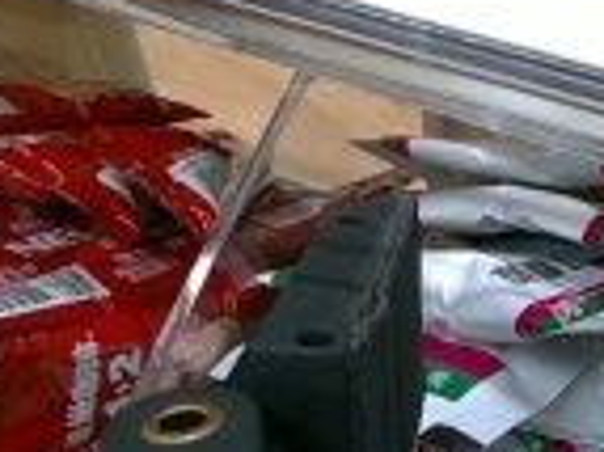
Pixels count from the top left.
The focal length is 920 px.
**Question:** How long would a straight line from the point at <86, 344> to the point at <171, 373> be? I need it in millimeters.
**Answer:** Straight line: 20 mm.

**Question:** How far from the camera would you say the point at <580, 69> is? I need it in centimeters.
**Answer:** The point at <580, 69> sits about 12.6 cm away.

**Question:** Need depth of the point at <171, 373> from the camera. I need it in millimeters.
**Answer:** Roughly 182 mm from the viewpoint.

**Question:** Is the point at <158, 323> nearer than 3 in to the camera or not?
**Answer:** no

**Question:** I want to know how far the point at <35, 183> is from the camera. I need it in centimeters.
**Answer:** The camera is 19.0 cm from the point at <35, 183>.

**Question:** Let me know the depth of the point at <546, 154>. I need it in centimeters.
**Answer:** The point at <546, 154> sits about 17.8 cm away.

